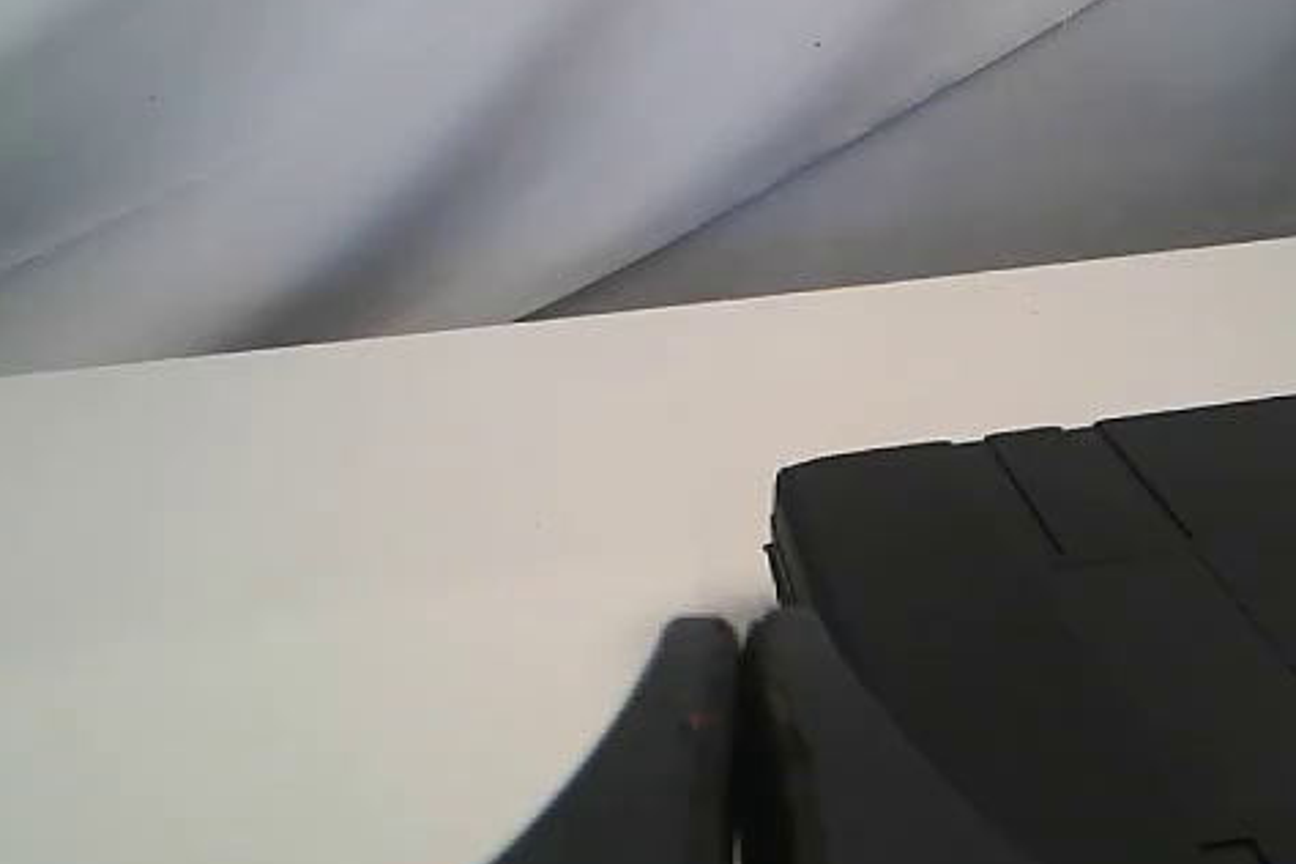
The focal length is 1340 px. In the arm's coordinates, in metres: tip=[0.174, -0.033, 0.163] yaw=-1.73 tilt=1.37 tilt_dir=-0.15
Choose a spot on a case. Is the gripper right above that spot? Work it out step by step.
Case: pixel (1174, 635)
Going straight down, the gripper lands: below the image
Error right in the image ≈ 0.105 m
Error up in the image ≈ 0.175 m
Image right, in the arm's axes = (cos(yaw), sin(yaw)) = (cos(-1.73), sin(-1.73)) = (-0.159, -0.987)
Image up, in the arm's axes = (-sin(yaw), cos(yaw)) = (0.987, -0.159)
Move = error right × image right + error up × image up = 0.105 × (-0.159, -0.987) + 0.175 × (0.987, -0.159) = (0.156, -0.131) m
Goal = tip + move = (0.174, -0.033) + (0.156, -0.131) = (0.330, -0.164) m
Length of the move = √(0.156² + (-0.131)²) = 0.204 m
Lined up (within 0.02 m)? 0.204 ≥ 0.02, so no
